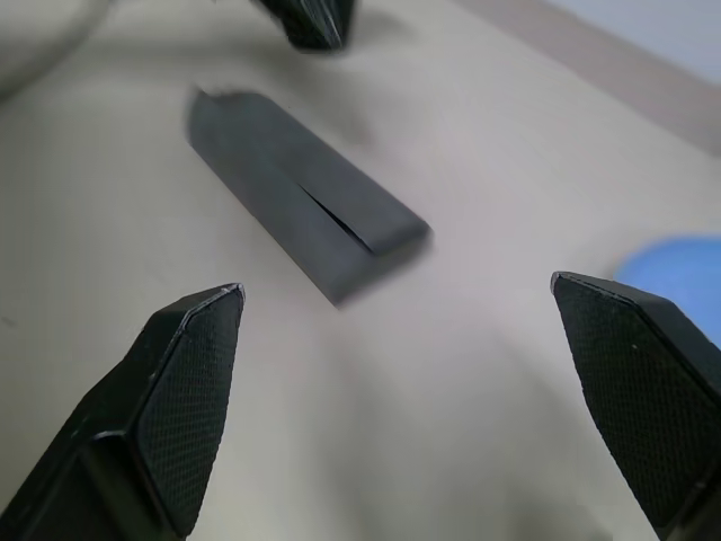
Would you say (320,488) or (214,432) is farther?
(320,488)

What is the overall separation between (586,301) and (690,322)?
1.9 cm

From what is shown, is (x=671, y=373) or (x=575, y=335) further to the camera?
(x=575, y=335)

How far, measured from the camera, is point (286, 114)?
0.947 ft

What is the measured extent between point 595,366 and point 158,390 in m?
0.076

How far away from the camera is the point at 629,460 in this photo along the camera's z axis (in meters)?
0.073

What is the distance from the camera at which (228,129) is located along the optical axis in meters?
0.263

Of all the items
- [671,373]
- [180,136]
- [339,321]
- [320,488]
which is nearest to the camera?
[671,373]

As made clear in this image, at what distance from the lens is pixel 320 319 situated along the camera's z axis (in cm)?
21.4

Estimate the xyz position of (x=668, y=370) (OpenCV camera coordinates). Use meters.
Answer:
(0.046, 0.015, 0.064)

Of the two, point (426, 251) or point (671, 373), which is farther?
point (426, 251)

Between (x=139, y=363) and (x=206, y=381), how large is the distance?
0.63 inches

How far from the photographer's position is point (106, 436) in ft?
0.178

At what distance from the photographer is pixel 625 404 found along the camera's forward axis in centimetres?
7.4

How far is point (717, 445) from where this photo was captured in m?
0.057

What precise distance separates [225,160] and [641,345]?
9.53 inches

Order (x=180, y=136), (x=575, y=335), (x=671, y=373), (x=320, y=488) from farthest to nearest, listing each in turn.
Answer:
(x=180, y=136) → (x=320, y=488) → (x=575, y=335) → (x=671, y=373)

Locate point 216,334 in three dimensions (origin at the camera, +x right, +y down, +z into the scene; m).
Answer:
(-0.026, 0.012, 0.083)

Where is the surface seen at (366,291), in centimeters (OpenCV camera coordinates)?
(0.6, 1.1, 23.1)

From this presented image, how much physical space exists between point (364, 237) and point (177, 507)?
0.162 meters

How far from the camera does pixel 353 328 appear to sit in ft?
0.699

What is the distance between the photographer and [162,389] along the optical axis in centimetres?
6.2

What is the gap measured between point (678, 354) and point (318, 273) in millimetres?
170
